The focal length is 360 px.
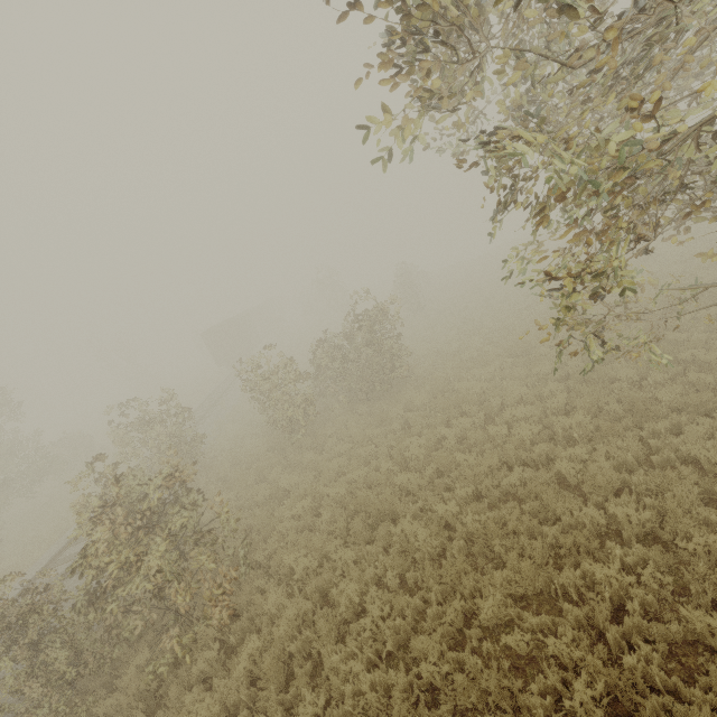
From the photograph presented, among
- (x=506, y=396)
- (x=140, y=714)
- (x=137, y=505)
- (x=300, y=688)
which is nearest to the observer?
(x=300, y=688)

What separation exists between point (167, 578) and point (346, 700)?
381 cm

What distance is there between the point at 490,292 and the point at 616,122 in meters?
24.1

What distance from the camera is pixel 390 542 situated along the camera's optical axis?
26.5ft

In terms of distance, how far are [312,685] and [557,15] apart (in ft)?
30.0

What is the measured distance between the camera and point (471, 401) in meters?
12.1

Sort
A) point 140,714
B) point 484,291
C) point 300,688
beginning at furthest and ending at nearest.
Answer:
point 484,291 > point 140,714 > point 300,688

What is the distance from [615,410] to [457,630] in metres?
6.53

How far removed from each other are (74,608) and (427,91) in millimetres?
10792

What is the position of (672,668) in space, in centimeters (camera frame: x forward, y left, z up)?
(454, -398, -393)

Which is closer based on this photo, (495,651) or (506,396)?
(495,651)

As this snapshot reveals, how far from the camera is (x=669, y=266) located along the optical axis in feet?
53.1

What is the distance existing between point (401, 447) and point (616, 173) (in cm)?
903

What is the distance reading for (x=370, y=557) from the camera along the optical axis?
305 inches

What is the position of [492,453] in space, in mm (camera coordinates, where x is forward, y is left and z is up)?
(9023, -3370, -2383)

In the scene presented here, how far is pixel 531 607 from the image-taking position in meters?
5.85

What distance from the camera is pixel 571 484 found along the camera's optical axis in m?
7.74

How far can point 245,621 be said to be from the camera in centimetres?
738

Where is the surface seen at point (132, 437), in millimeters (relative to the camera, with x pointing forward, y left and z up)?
(14562, 9170, -3208)

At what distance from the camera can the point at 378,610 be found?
6.23 m

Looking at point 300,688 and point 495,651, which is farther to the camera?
point 300,688

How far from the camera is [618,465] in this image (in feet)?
24.7

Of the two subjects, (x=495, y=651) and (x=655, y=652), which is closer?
(x=655, y=652)
